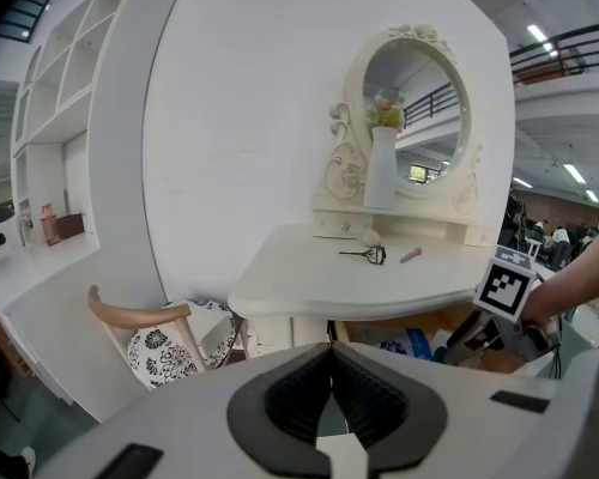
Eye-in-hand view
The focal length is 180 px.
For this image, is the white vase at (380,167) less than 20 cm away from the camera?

nope

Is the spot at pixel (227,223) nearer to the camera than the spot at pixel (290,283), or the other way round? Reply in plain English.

The spot at pixel (290,283), by the look of it.

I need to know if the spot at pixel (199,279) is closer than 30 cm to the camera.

nope

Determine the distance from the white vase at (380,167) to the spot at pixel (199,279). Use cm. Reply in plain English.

It comes to 79.7 cm.

